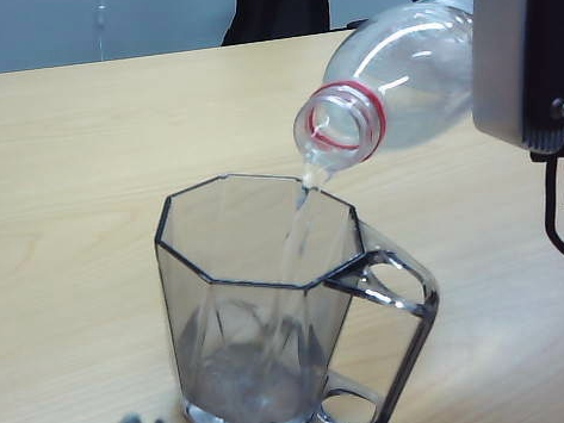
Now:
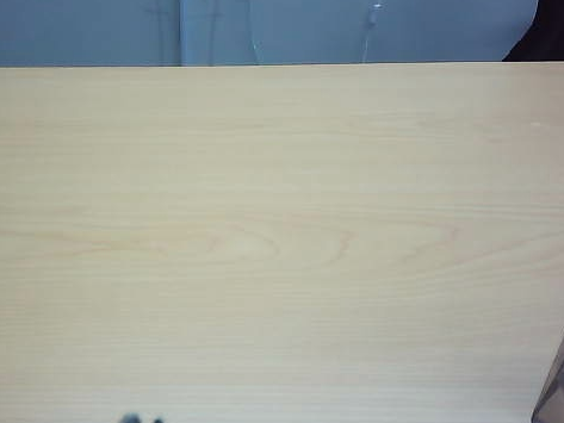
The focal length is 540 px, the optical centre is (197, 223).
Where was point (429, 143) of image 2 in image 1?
[119, 135]
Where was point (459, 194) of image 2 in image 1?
[141, 178]
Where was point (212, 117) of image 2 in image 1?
out of view
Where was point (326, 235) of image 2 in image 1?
[13, 242]
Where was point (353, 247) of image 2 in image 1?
[39, 248]
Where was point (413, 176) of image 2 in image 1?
[102, 168]
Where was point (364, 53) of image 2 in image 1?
[101, 53]
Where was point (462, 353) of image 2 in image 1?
[131, 323]
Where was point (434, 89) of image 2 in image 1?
[127, 84]
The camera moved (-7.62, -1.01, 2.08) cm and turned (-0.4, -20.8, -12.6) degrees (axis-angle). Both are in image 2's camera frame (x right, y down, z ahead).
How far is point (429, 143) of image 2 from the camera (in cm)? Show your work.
Same point in image 1: (119, 135)
Lens distortion: small
Corrected for the turn = (119, 135) rotated by (0.4, 20.8, 12.6) degrees = (338, 136)
Disparity in x = 338 - 429 = -91 px
Pixels from centre = 338 - 197 = 141 px
Depth = (focal length * move right - pixels from centre * move ahead) / disparity = (540 * (-7.62) - 141 * 2.08) / (-91) = (-4114.8 - 293.28) / (-91) = -4408.08 / (-91) = 48.4 cm
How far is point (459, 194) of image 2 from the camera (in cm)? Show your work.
Same point in image 1: (141, 178)
Lens distortion: small
Corrected for the turn = (141, 178) rotated by (0.4, 20.8, 12.6) degrees = (351, 183)
Disparity in x = 351 - 459 = -108 px
Pixels from centre = 351 - 197 = 154 px
Depth = (focal length * move right - pixels from centre * move ahead) / disparity = (540 * (-7.62) - 154 * 2.08) / (-108) = (-4114.8 - 320.32) / (-108) = -4435.12 / (-108) = 41.1 cm
